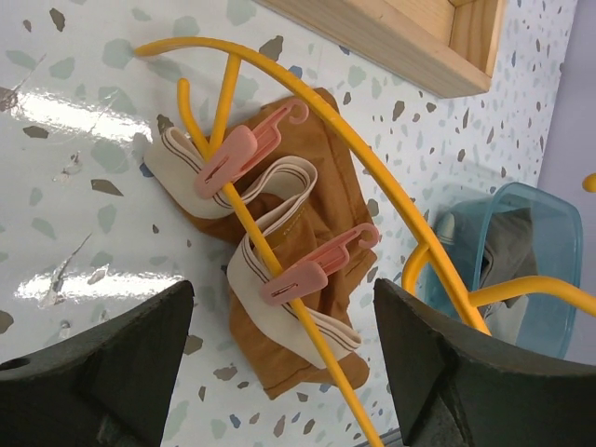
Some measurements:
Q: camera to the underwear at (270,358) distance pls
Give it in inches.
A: 10.0 inches
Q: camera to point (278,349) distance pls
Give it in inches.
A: 9.8 inches
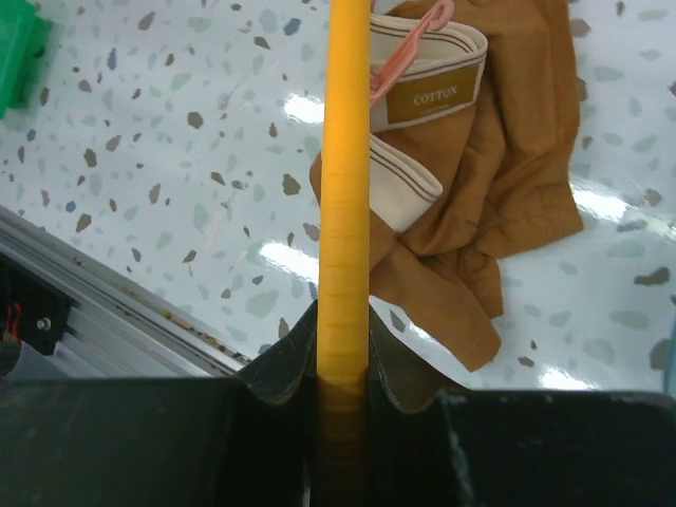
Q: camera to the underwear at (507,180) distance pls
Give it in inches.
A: 10.5 inches
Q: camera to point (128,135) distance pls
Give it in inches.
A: 15.8 inches
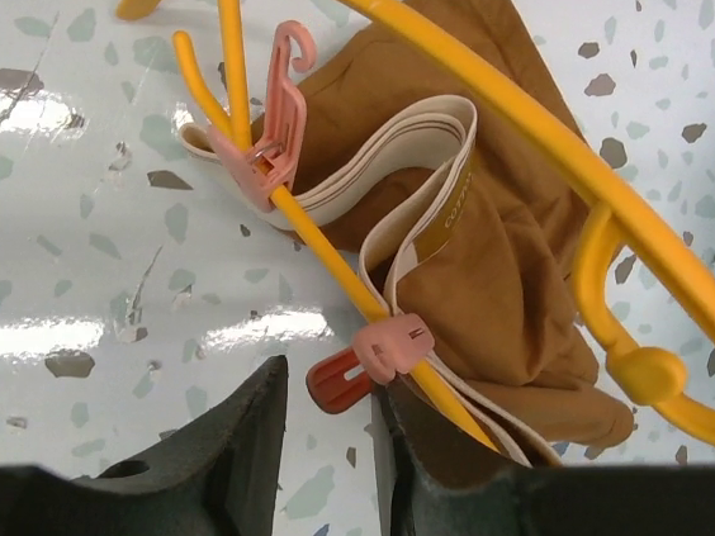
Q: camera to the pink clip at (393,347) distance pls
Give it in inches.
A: 5.2 inches
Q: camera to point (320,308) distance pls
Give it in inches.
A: 9.6 inches
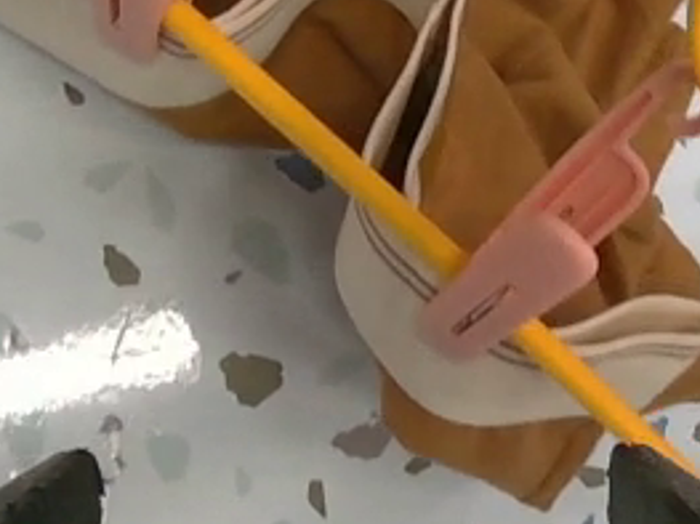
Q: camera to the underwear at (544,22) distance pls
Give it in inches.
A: 12.0 inches
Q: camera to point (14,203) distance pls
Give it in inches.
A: 9.9 inches
